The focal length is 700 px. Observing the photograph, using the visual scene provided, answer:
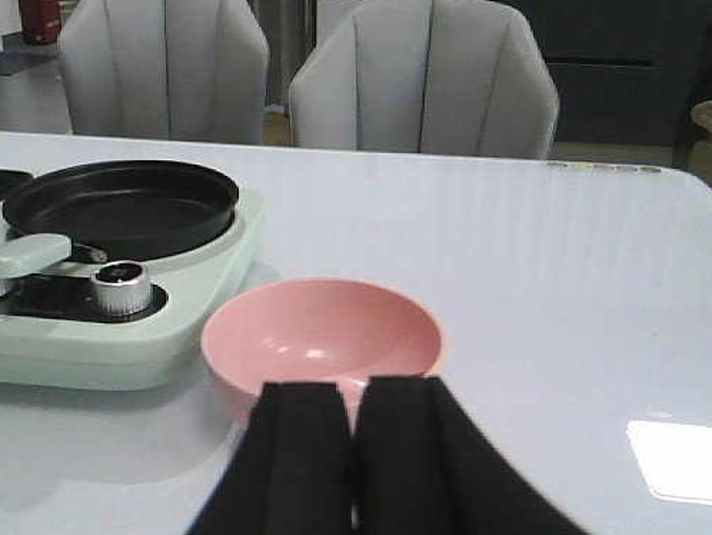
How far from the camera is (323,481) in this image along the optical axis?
8.9cm

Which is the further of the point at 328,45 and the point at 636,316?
the point at 328,45

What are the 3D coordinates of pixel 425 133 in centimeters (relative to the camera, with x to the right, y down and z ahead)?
(13.4, -25.8, 135.2)

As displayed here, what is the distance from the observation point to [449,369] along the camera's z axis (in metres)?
0.469

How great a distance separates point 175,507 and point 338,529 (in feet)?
0.976

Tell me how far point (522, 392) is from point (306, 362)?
0.137 metres

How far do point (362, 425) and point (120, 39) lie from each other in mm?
1784

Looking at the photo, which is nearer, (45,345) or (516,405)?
(45,345)

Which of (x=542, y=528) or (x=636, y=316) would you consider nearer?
(x=542, y=528)

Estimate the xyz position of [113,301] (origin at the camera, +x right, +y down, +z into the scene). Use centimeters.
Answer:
(-13.6, 1.9, 39.2)

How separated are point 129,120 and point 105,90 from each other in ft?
0.315

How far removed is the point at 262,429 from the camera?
0.324 ft

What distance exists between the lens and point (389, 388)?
11.1 centimetres

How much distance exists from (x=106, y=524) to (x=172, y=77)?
1580 millimetres

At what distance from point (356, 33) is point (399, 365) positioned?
1.017m

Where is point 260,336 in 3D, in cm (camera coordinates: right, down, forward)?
(-5.7, 4.2, 42.3)

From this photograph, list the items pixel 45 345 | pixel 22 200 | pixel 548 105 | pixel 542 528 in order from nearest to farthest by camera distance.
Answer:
pixel 542 528 < pixel 45 345 < pixel 22 200 < pixel 548 105

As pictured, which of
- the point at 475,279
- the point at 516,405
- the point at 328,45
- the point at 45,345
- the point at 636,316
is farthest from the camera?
the point at 328,45

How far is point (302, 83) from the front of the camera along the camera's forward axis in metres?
1.259

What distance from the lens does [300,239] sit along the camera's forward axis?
2.114 ft

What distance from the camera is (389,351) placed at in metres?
0.430

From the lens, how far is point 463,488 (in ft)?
0.275

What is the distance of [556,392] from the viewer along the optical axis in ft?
1.481
